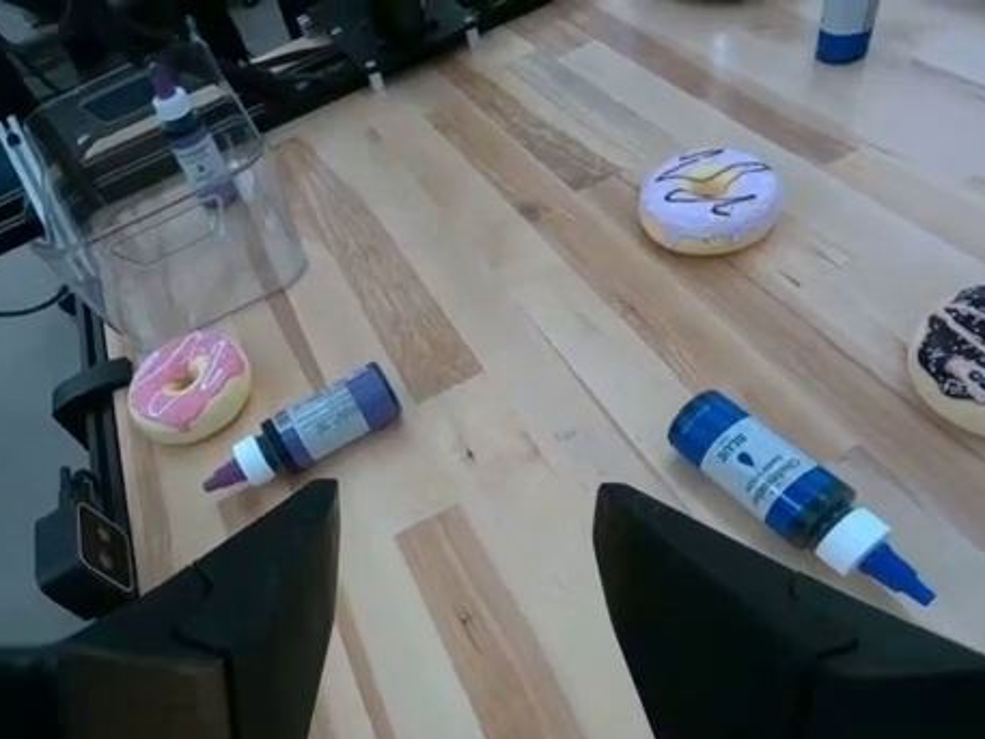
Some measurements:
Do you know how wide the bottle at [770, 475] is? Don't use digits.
Three centimetres.
